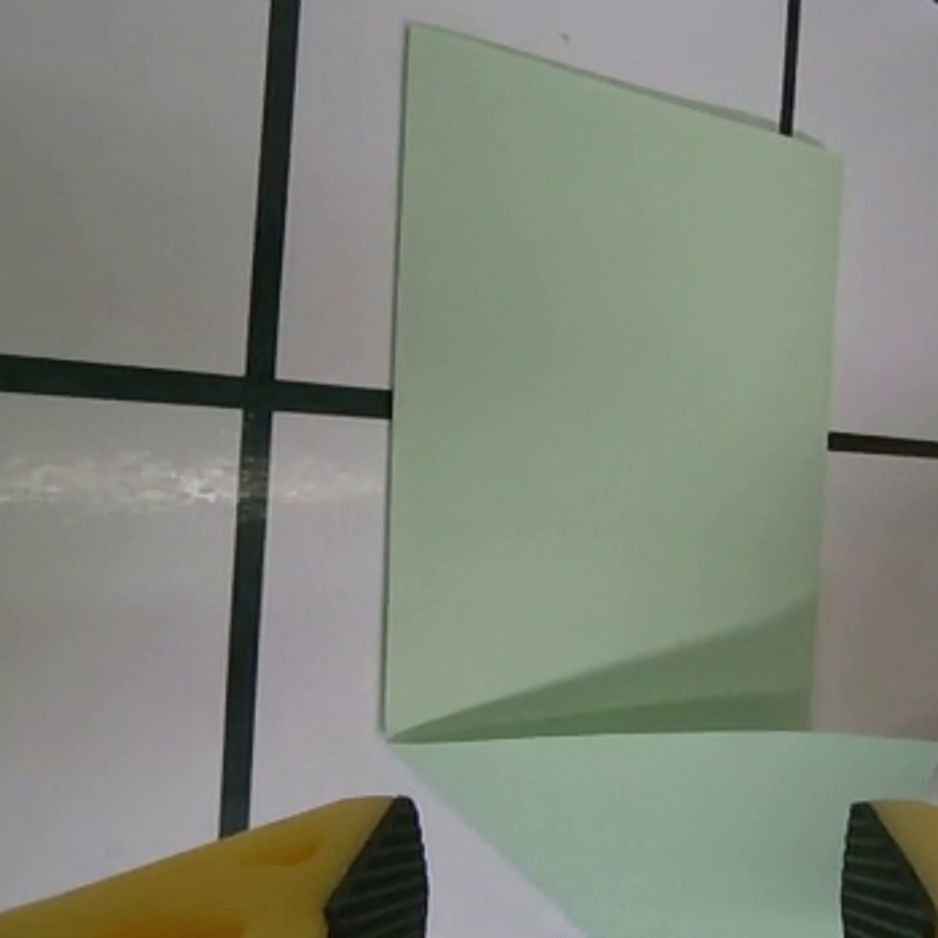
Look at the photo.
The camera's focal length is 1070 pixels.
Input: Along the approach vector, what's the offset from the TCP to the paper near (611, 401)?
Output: 8.9 cm.
